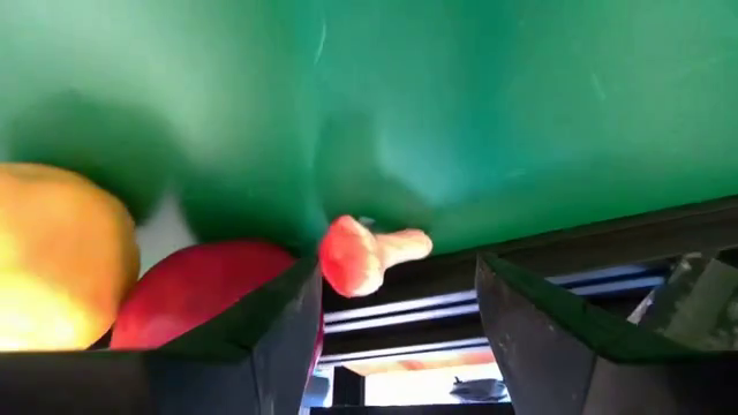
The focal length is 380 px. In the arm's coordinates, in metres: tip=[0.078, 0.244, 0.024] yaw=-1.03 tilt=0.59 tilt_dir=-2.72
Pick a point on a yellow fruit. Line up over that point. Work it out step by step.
Yellow fruit: pixel (67, 236)
Going straight down, the gripper lands at: (405, 210)
Offset right in the picture ≈ -0.091 m
Offset up in the picture ≈ 0.014 m (as if seen from straight overhead; perspective puts the point's pixel below the landing spot)
Picture right, in the arm's axes = (cos(yaw), sin(yaw)) = (cos(-1.03), sin(-1.03)) = (0.515, -0.857)
Picture up, in the arm's axes = (-sin(yaw), cos(yaw)) = (0.857, 0.515)
Move = offset right × picture right + offset up × picture up = -0.091 × (0.515, -0.857) + 0.014 × (0.857, 0.515) = (-0.035, 0.085) m
Goal = tip + move = (0.078, 0.244) + (-0.035, 0.085) = (0.043, 0.329) m
Length of the move = √((-0.035)² + 0.085²) = 0.092 m
Lined up to begin with (within 0.02 m)? 0.092 ≥ 0.02, so no
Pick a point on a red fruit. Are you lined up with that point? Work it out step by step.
Red fruit: pixel (209, 274)
Going straight down, the gripper lands at: (405, 210)
Offset right in the picture ≈ -0.057 m
Offset up in the picture ≈ -0.002 m
Picture right, in the arm's axes = (cos(yaw), sin(yaw)) = (cos(-1.03), sin(-1.03)) = (0.515, -0.857)
Picture up, in the arm's axes = (-sin(yaw), cos(yaw)) = (0.857, 0.515)
Move = offset right × picture right + offset up × picture up = -0.057 × (0.515, -0.857) + (-0.002) × (0.857, 0.515) = (-0.031, 0.048) m
Goal = tip + move = (0.078, 0.244) + (-0.031, 0.048) = (0.047, 0.292) m
Length of the move = √((-0.031)² + 0.048²) = 0.057 m
Lined up (within 0.02 m)? 0.057 ≥ 0.02, so no
